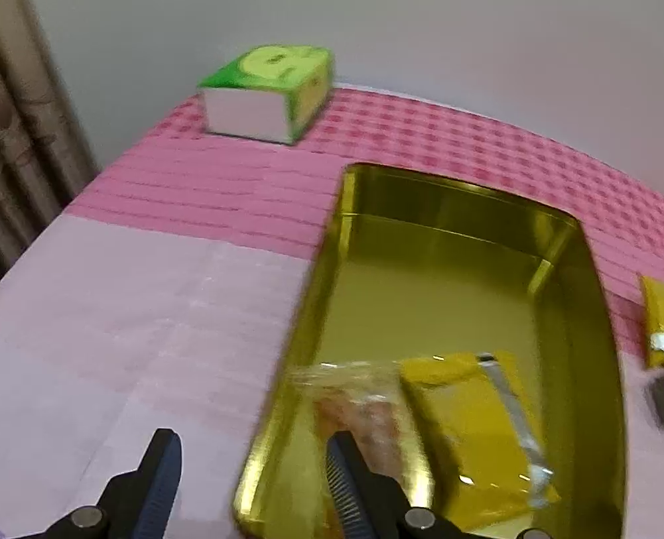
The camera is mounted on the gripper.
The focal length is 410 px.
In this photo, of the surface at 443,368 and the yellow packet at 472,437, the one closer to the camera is the yellow packet at 472,437.
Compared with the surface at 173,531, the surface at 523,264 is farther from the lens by 13 cm.
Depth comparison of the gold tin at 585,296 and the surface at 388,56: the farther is the surface at 388,56.
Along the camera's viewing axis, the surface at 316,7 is 42 cm out.
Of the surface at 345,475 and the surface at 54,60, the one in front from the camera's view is the surface at 345,475.
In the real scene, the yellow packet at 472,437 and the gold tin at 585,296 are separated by 13 cm, point to point.
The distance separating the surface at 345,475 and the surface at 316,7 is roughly 50 cm.
